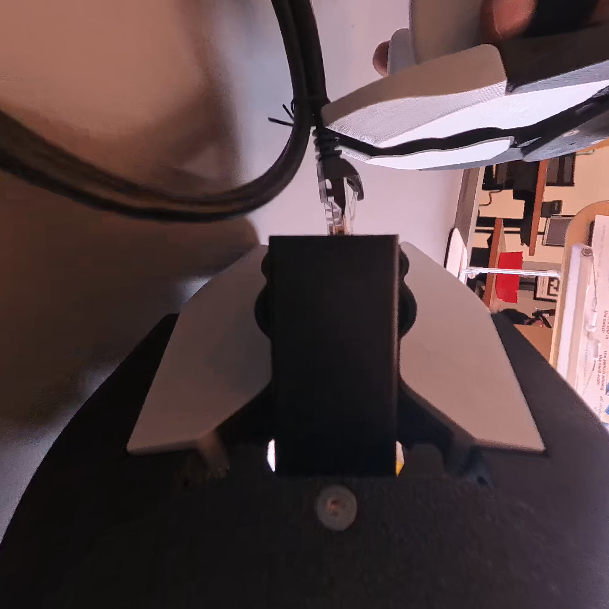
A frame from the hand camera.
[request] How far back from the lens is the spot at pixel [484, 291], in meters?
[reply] 1.559 meters.
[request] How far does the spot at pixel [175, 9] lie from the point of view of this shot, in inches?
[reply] 3.8 inches.
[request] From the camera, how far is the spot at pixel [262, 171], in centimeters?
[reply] 13.8 centimeters.
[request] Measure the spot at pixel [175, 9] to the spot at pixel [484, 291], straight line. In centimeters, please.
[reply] 172.4 centimeters.
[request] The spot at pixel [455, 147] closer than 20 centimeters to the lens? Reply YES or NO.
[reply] YES.
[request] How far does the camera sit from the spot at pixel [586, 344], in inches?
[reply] 15.0 inches.
